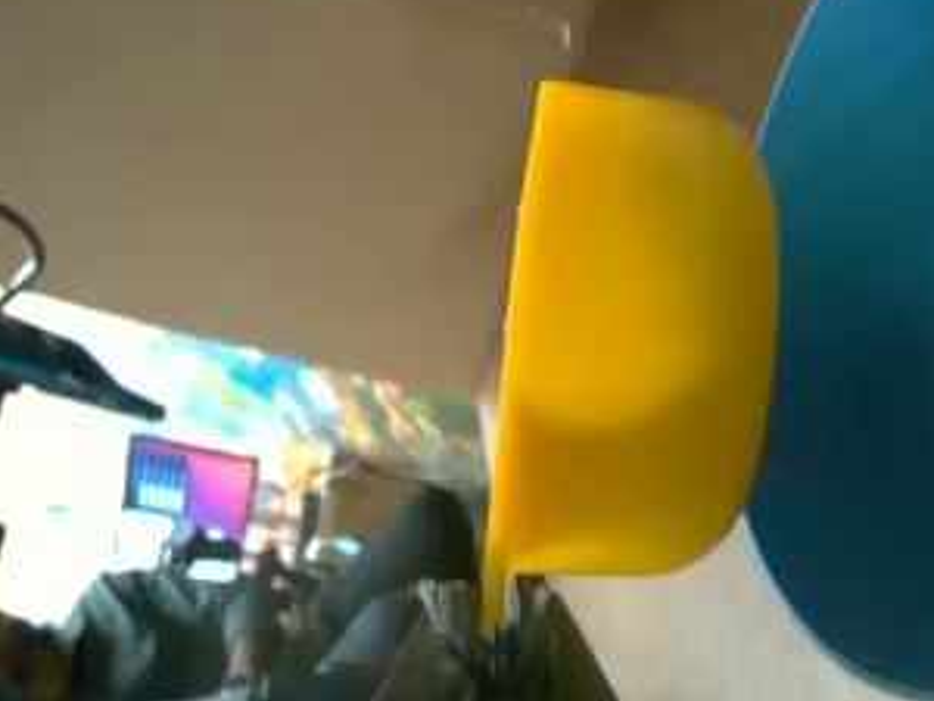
- Estimate the physical length of the rounded yellow plastic scoop from the picture. In meters, please. Return JSON.
- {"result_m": 0.053}
- Give me the width of the rounded yellow plastic scoop, please. In meters, please. Return JSON.
- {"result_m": 0.028}
- Report the depth value at the rounded yellow plastic scoop. In meters, please. Return JSON.
- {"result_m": 0.102}
